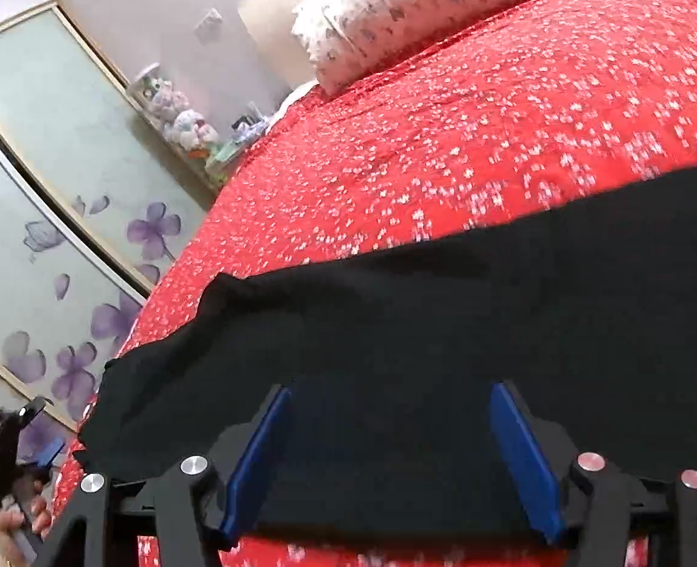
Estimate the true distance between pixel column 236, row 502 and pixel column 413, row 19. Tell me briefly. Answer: Somewhere around 102.8 cm.
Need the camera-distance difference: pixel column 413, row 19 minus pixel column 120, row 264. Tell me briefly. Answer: Just about -84.7 cm.
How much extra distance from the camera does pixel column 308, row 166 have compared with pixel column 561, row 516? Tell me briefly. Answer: I'd say 61.2 cm.
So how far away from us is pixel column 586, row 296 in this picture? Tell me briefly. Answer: Looks like 15.1 cm.
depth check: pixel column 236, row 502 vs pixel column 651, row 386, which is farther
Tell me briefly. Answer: Looks like pixel column 651, row 386.
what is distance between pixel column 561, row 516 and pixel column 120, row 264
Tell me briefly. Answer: Best guess: 197.3 cm.
